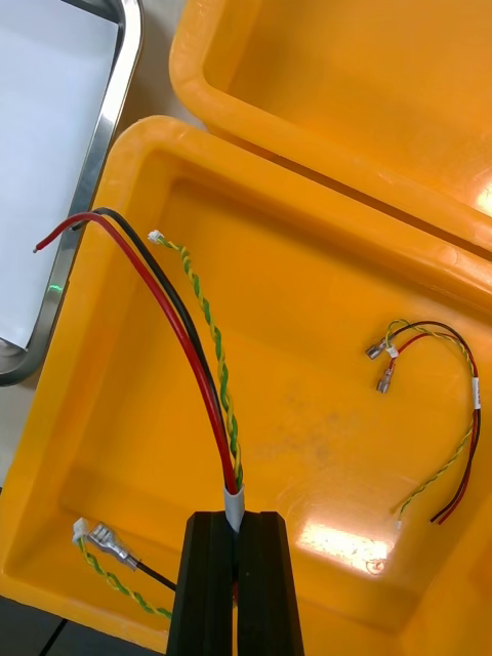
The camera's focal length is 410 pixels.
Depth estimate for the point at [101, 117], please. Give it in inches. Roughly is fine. It's about 9in away.
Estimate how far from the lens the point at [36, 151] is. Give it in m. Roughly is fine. The depth is 0.25m.
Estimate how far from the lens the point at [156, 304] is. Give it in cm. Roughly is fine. It's about 28cm away.
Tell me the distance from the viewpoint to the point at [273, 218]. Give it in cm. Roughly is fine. 26cm from the camera.
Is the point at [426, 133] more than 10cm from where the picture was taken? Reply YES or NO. YES
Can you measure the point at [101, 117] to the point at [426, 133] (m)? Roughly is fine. It's about 0.19m.
